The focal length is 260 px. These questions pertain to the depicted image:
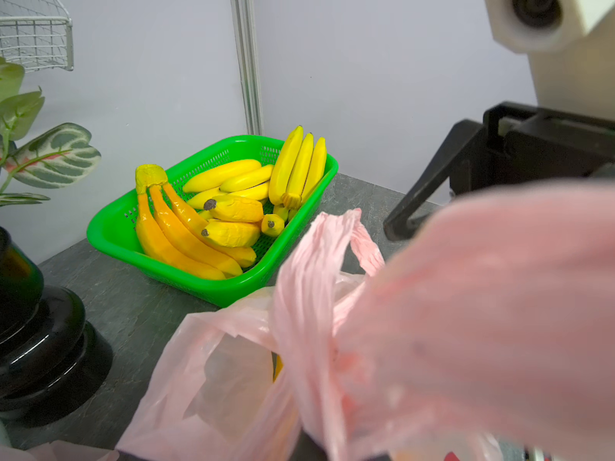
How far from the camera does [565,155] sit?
0.09m

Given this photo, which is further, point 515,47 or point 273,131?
point 273,131

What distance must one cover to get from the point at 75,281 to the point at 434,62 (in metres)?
0.74

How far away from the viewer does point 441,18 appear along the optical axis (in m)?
0.47

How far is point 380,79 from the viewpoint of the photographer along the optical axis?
0.58 metres

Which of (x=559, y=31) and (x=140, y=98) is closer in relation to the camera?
(x=559, y=31)

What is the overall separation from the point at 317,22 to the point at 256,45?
0.621 ft

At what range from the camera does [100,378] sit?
320 millimetres

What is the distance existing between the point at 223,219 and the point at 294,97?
1.699 feet

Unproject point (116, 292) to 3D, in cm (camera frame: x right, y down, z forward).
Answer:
(-28.3, 8.7, 41.8)

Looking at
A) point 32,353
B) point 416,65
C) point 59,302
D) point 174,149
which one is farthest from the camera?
point 174,149

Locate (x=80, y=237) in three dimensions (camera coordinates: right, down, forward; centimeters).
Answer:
(-40.3, 1.2, 50.6)

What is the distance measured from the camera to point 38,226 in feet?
1.58

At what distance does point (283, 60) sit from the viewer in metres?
0.68

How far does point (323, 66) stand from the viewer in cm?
63.8

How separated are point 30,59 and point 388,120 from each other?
23.31 inches

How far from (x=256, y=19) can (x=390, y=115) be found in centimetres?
41.4

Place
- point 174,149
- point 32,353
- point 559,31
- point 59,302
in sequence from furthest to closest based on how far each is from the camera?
point 174,149 > point 59,302 > point 32,353 > point 559,31

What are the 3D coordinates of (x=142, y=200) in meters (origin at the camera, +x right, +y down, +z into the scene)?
(-0.246, -0.042, 0.417)

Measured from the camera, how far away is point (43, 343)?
0.26 metres

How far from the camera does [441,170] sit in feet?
0.42

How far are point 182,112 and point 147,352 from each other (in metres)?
0.50

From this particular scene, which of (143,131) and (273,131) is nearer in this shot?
(143,131)
